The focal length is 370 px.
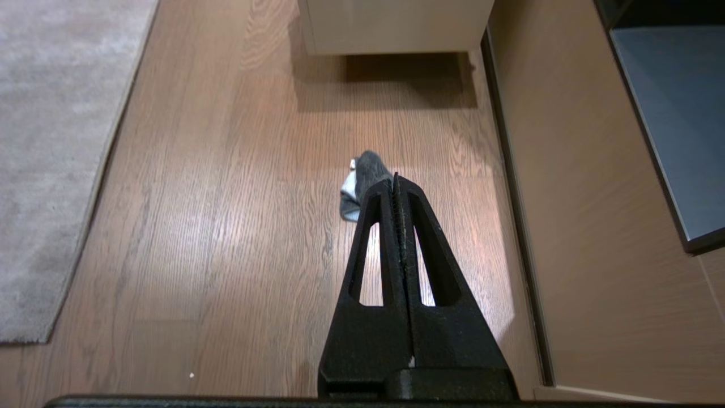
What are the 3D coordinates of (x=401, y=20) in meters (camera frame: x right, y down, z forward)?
(0.080, -0.366, 0.733)

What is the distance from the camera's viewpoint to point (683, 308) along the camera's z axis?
13.63 inches

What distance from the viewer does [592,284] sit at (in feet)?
1.609

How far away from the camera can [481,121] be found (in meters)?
0.867

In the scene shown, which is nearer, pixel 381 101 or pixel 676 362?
pixel 676 362

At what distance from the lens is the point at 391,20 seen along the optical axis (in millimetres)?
732

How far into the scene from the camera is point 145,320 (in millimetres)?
697

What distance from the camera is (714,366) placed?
1.039 ft

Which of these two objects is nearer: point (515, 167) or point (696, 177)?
point (696, 177)

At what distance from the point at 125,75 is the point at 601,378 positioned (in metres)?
1.172

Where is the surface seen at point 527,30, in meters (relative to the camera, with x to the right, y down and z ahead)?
(0.316, -0.326, 0.688)

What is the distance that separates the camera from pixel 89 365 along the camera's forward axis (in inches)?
26.32

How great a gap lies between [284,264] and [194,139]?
384mm

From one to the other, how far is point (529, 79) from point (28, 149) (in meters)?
1.111

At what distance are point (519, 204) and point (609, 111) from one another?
310 millimetres

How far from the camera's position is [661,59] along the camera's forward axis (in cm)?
43.7

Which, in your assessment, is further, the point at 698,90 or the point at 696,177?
the point at 698,90

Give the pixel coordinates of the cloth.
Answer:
[363,181]
